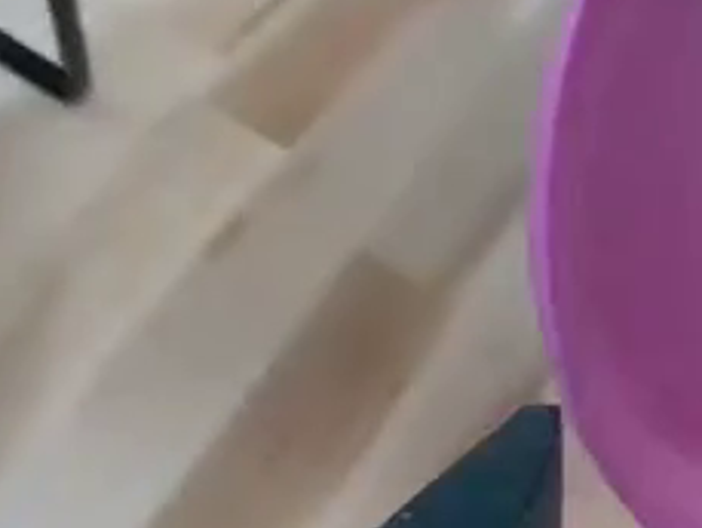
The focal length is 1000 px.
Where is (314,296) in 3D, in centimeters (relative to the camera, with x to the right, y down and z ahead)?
(-1.2, 1.2, 37.6)

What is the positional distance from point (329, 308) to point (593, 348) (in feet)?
0.564

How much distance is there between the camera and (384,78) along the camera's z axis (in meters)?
0.429

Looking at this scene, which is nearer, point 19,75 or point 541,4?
point 19,75

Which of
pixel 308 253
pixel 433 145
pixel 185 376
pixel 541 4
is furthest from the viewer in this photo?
pixel 541 4

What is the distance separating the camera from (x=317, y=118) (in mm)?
413

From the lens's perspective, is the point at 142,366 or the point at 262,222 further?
the point at 262,222

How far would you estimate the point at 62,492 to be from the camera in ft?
1.093

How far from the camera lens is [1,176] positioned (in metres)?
0.382

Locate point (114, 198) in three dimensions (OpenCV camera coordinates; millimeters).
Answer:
(-81, -23, 384)

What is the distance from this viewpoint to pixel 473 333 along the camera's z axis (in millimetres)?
377

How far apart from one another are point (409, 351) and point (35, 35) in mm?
186

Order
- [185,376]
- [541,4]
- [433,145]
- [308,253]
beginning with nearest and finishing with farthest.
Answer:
[185,376] < [308,253] < [433,145] < [541,4]

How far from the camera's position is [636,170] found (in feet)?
0.724

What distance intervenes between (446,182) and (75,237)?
0.138 metres

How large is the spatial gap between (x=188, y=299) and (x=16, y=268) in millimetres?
55

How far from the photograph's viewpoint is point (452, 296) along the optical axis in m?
0.383

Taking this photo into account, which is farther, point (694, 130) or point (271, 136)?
point (271, 136)

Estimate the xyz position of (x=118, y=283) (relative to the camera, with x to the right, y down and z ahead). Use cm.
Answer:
(-7.7, 0.7, 36.9)

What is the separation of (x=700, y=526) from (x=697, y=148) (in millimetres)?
89

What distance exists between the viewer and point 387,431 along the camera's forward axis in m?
0.355

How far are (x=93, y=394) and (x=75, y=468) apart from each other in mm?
25

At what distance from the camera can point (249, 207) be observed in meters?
0.390
